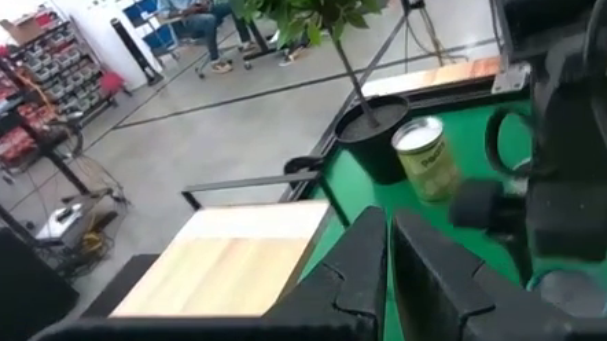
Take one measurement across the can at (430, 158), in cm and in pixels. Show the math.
Actual size ≈ 6.3 cm
Endpoints: (405, 171), (449, 150)
Size in the image = √((449 - 405)² + (171 - 150)²) = 49 px
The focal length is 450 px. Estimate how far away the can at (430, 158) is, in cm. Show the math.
Depth = focal length × actual size / size in the image = 450 × 6.3 / 49 = 57.9 cm
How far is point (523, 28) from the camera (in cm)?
29.5
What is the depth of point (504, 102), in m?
0.748
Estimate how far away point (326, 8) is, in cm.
52.4
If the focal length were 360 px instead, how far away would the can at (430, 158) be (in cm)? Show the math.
Depth = focal length × actual size / size in the image = 360 × 6.3 / 49 = 46.3 cm
